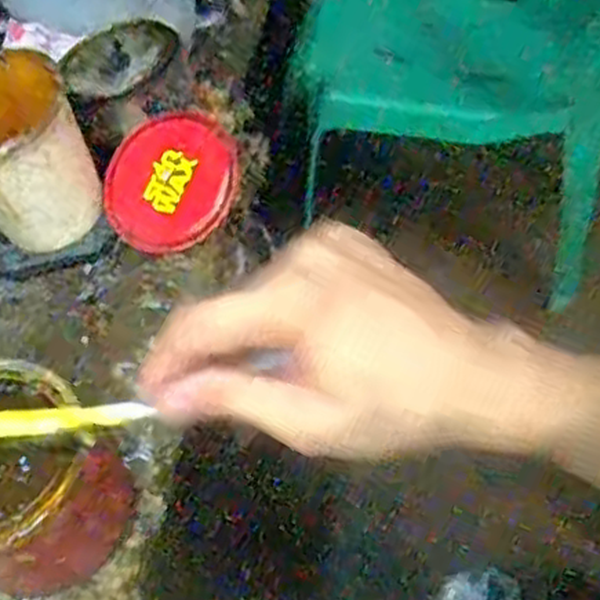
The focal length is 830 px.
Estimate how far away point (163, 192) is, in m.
0.555
